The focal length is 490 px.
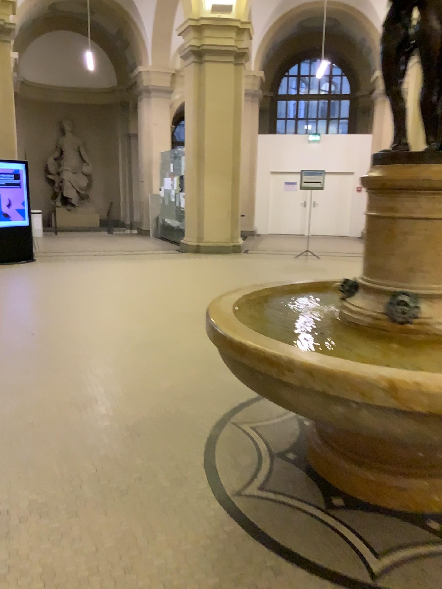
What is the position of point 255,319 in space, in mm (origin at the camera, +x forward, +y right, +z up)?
(2547, 184, -165)

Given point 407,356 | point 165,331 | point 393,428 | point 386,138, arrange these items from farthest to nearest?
point 165,331, point 386,138, point 407,356, point 393,428

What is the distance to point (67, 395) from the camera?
10.8ft

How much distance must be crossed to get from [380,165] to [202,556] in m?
1.79

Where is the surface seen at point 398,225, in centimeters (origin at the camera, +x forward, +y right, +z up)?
(218, 79, 28)

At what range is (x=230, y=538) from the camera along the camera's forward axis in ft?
6.44

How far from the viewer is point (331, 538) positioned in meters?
1.97

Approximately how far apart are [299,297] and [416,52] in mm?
1485

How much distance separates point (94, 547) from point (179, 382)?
66.9 inches

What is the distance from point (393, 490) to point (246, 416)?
105 centimetres

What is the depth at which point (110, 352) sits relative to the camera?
4.12 meters

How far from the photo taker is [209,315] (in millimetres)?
2318

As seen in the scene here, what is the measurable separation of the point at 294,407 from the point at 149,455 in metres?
1.05

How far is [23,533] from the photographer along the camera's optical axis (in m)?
1.97

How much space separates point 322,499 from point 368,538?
11.9 inches

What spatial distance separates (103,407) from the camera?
312 cm

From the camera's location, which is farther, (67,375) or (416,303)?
(67,375)

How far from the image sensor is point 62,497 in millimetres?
2211

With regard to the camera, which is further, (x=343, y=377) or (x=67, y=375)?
(x=67, y=375)

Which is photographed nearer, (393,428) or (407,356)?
(393,428)

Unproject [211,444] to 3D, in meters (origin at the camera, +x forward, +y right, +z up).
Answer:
(2.38, -0.04, -0.76)

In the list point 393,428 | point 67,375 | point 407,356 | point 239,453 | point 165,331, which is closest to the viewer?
point 393,428

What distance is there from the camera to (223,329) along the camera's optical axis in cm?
208
